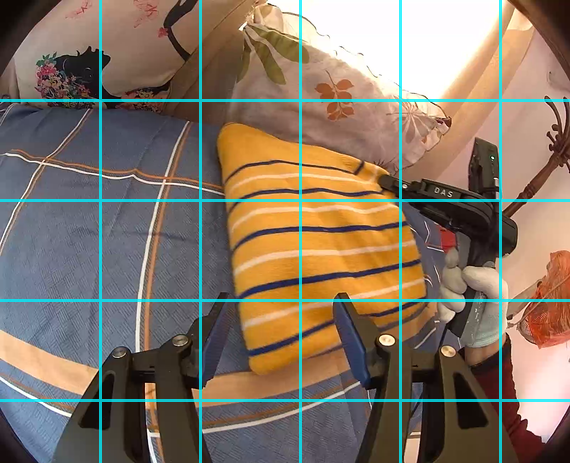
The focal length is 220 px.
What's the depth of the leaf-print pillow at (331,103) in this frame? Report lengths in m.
0.308 meters
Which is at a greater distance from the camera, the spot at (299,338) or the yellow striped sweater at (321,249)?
the yellow striped sweater at (321,249)
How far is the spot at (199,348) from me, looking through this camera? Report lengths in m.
0.072 meters
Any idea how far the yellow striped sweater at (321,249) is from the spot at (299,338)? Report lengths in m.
0.071 meters
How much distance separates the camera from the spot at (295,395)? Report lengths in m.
0.153 meters
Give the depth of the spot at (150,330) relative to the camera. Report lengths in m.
0.130 meters
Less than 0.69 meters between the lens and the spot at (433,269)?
yes
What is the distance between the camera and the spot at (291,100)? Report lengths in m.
0.302 meters
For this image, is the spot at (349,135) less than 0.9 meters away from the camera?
yes
